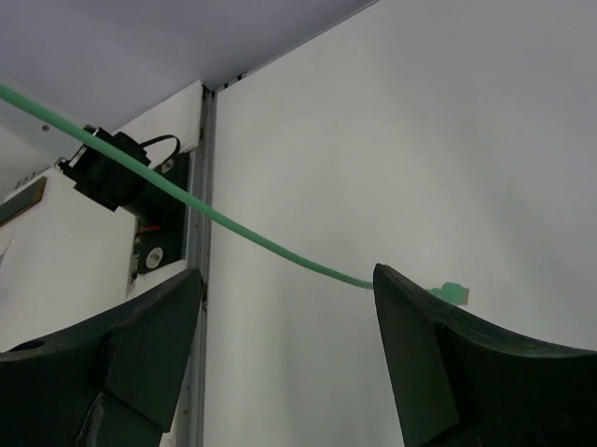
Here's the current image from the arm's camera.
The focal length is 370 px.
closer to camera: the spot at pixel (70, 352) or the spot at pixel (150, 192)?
The spot at pixel (70, 352).
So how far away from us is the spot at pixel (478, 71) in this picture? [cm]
Roughly 38.3 cm.
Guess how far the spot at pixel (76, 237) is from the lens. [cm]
Roughly 64.6 cm.
